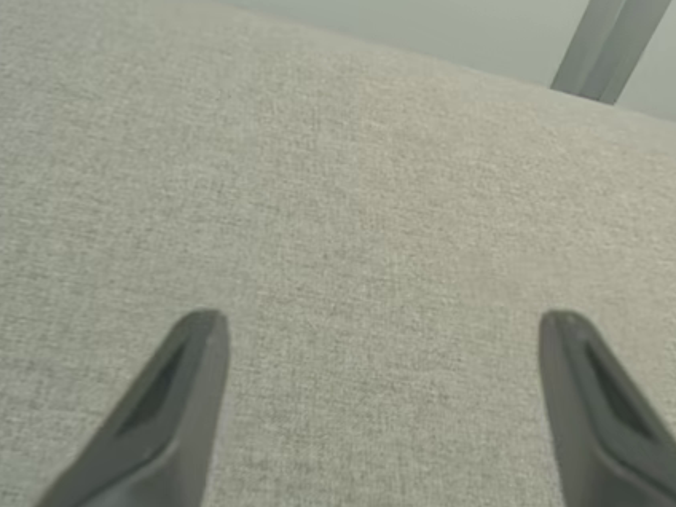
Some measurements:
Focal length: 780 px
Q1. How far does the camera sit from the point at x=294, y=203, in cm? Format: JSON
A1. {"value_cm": 27.7}

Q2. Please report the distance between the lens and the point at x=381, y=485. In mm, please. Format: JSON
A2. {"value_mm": 197}

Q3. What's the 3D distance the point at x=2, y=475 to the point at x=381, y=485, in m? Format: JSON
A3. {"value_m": 0.091}

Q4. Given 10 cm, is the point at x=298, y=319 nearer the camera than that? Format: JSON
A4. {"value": false}

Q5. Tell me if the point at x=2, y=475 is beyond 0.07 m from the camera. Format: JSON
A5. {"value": true}

